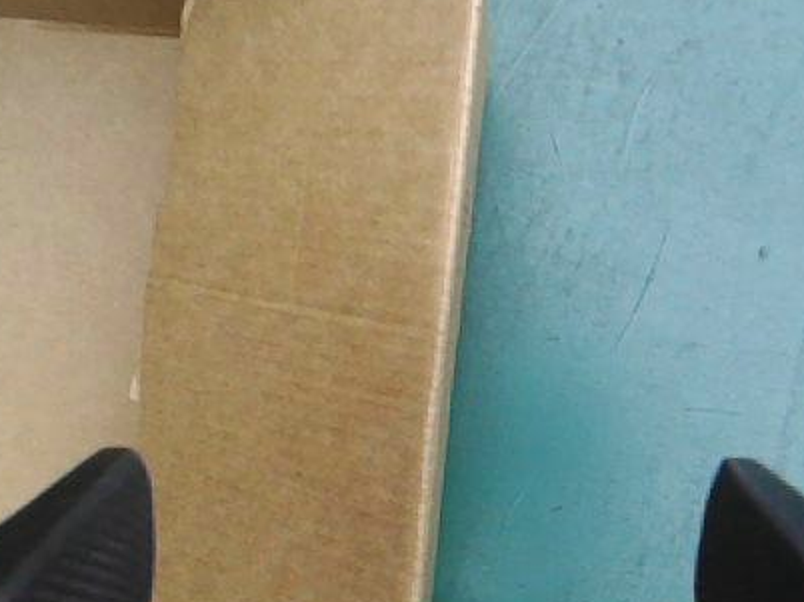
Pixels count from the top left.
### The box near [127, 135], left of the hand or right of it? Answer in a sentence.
In the photo, the box is found to the left of the gripper.

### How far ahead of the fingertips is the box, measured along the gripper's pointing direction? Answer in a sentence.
Projected onto the approach axis, the distance from the fingertips to the box comes to 23.7 cm.

